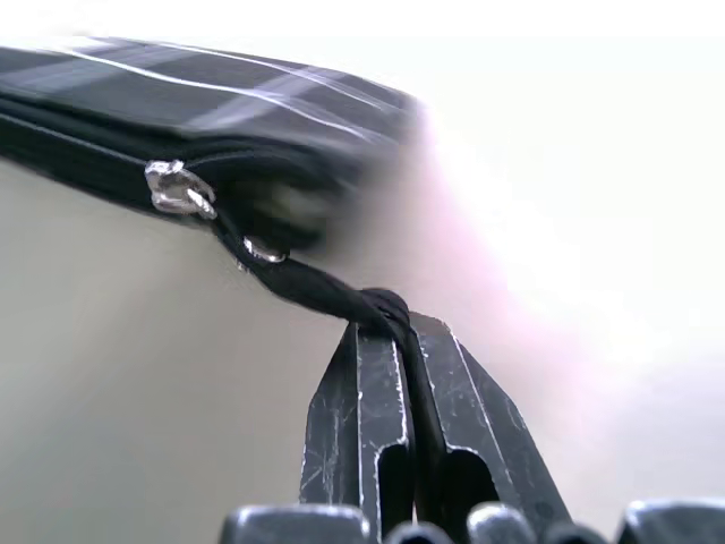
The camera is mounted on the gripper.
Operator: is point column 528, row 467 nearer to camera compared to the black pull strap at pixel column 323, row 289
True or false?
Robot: true
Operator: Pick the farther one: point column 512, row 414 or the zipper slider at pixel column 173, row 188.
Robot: zipper slider at pixel column 173, row 188
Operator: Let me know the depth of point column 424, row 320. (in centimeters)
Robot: 7.8
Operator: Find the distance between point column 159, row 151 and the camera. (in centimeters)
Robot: 9.4
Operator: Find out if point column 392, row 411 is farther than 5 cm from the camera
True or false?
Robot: true
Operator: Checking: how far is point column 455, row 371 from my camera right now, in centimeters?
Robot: 6.9
